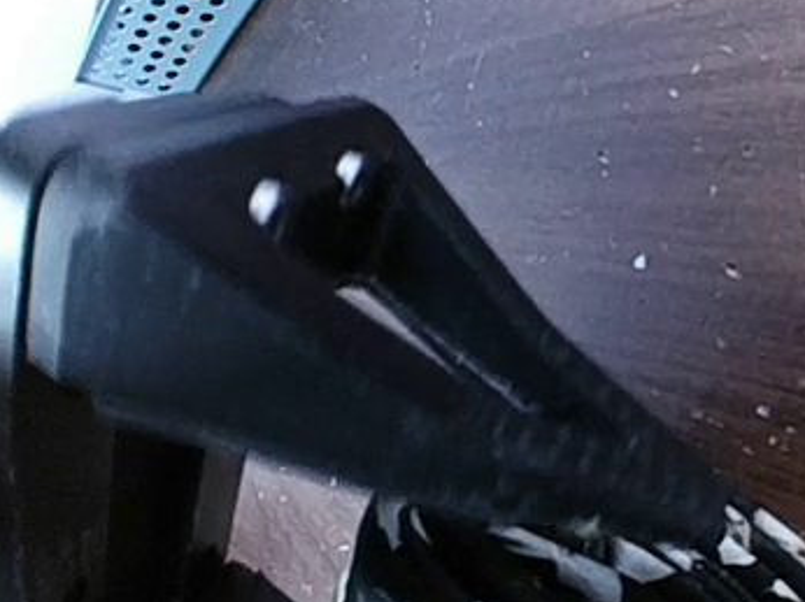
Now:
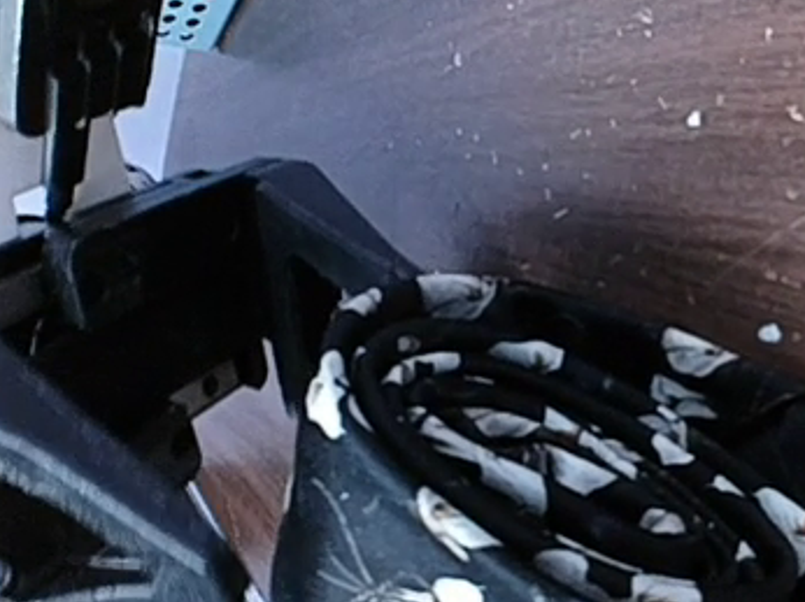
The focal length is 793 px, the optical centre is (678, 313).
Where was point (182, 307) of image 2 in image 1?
hidden
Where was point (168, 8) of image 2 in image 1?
[149, 59]
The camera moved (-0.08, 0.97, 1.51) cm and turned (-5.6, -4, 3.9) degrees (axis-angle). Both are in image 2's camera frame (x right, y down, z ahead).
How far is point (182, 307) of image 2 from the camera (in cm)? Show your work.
In image 1: hidden, so can't triangulate
Estimated depth ≈ 16.2 cm
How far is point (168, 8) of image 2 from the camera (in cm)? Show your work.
In image 1: (149, 59)
Lens distortion: too large to triangulate
Estimated depth ≈ 37.1 cm
